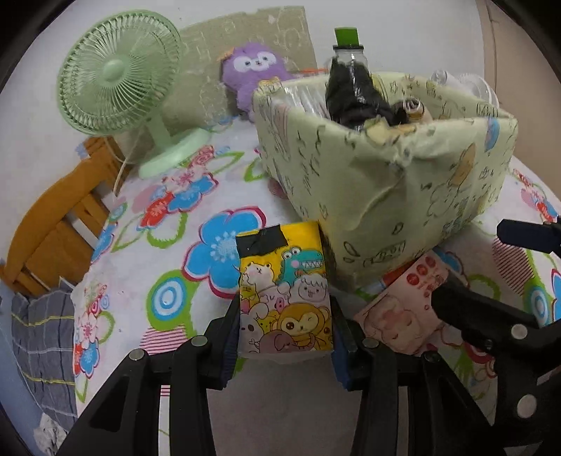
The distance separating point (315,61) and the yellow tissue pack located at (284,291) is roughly 606 millimeters.
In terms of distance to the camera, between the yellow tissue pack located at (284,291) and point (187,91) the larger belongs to point (187,91).
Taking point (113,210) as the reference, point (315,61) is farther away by 118 millimeters.
